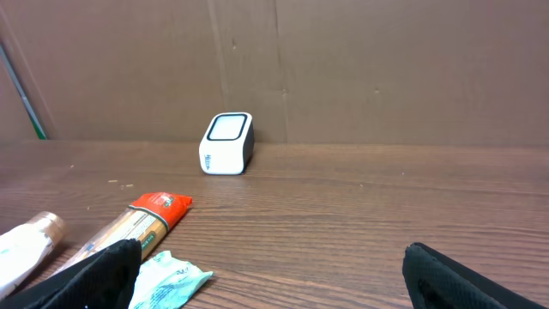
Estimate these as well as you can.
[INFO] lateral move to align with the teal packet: left: 108 mm
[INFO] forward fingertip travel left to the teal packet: 138 mm
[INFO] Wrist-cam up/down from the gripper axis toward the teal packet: down
